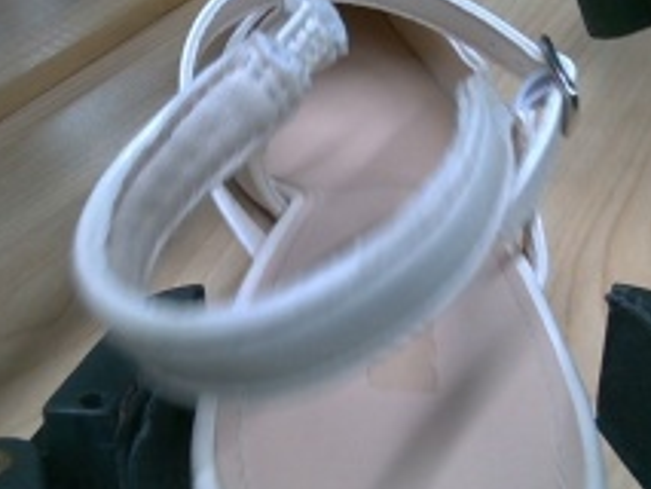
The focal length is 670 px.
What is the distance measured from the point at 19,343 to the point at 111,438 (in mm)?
107

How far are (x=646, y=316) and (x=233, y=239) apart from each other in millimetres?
121

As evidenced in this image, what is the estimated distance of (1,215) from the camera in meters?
0.188

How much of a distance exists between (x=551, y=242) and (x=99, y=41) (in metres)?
0.168

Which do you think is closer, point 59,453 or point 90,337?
point 59,453

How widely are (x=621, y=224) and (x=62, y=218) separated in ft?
0.528

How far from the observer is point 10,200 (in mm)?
192

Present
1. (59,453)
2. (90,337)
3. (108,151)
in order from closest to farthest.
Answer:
(59,453), (90,337), (108,151)

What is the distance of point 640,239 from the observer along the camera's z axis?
0.626 feet

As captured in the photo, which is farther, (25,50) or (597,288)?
(25,50)

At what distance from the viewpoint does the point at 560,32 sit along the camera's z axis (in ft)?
0.868

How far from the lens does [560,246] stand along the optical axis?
0.188 metres

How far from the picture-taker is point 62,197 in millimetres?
194

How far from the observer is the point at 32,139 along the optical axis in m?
0.210

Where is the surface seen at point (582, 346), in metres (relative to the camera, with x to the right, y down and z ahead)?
(0.065, 0.026, 0.165)

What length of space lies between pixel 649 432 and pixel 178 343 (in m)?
0.062

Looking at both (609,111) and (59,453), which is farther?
(609,111)

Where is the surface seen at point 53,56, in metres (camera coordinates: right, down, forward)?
(-0.091, -0.062, 0.227)

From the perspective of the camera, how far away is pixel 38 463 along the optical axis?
0.213 feet

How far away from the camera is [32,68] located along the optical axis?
0.729ft

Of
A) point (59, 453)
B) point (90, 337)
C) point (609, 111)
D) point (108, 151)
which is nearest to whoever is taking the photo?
point (59, 453)

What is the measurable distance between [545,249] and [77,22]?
177mm

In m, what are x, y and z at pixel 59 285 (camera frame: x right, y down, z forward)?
(-0.069, 0.011, 0.172)
